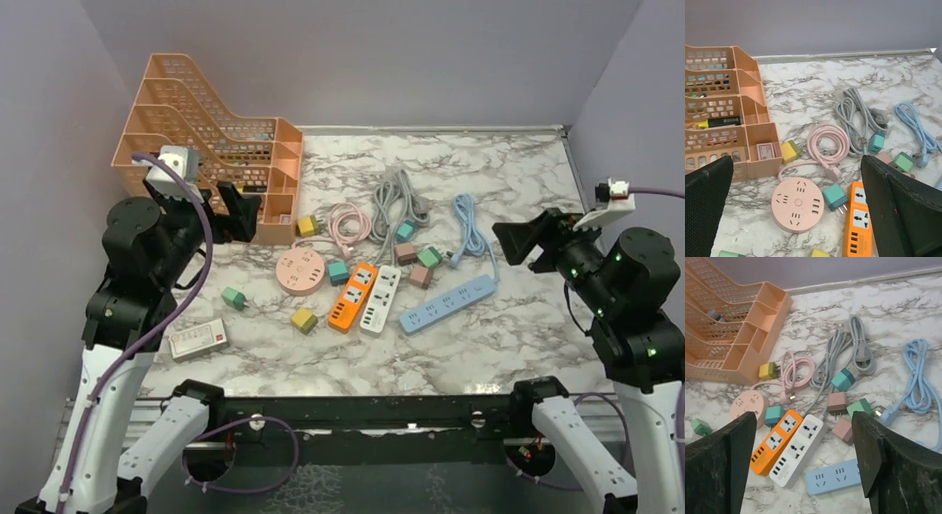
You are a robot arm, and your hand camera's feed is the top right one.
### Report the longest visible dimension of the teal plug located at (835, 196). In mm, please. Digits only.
68

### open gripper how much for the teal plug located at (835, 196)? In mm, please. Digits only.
47

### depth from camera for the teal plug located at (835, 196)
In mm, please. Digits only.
493

